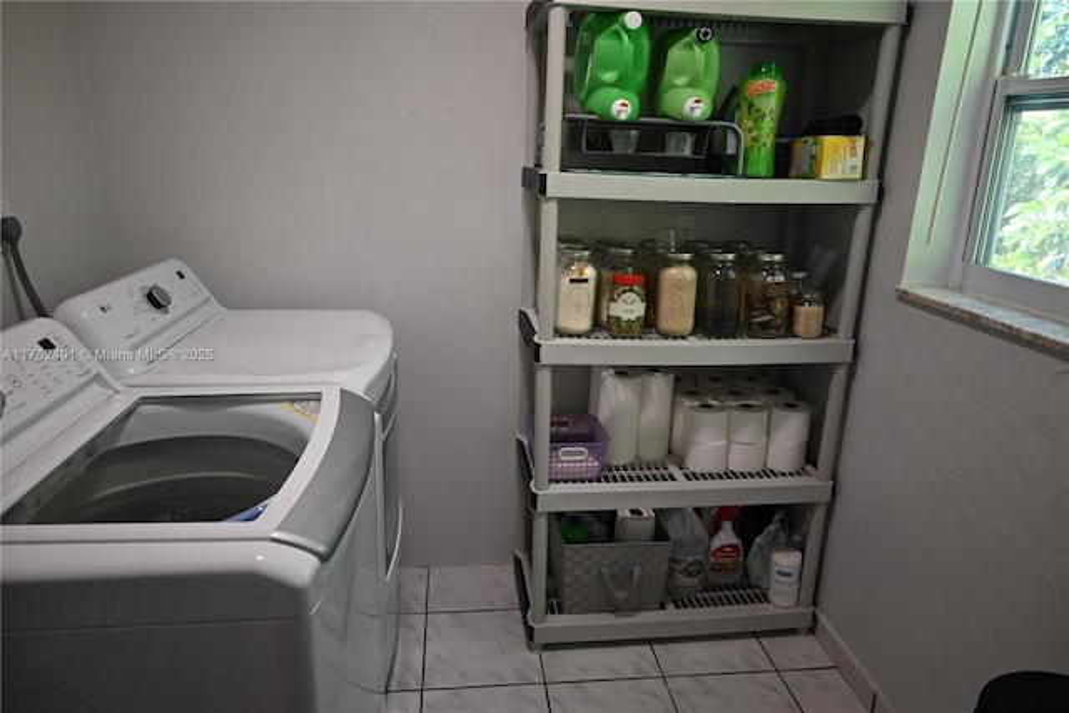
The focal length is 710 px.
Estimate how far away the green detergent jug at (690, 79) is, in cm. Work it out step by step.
Endpoints: (695, 26), (685, 122)
Real size: about 23.4 cm
Apparent size = sqrt((695 - 685)^2 + (122 - 26)^2) = 97 px
Distance = focal length * real size / apparent size = 710 * 23.4 / 97 = 171.3 cm
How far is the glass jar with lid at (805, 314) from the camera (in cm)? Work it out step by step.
Endpoints: (807, 289), (807, 339)
Real size: about 13.5 cm
Apparent size = 339 - 289 = 50 px
Distance = focal length * real size / apparent size = 710 * 13.5 / 50 = 191.7 cm
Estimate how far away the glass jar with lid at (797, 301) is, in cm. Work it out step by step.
Endpoints: (803, 270), (791, 335)
Real size: about 18.1 cm
Apparent size = sqrt((803 - 791)^2 + (335 - 270)^2) = 66 px
Distance = focal length * real size / apparent size = 710 * 18.1 / 66 = 194.7 cm
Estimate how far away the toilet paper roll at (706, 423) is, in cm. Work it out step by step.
Endpoints: (684, 423), (728, 423)
Real size: about 12.4 cm
Apparent size = 728 - 684 = 44 px
Distance = focal length * real size / apparent size = 710 * 12.4 / 44 = 200.1 cm
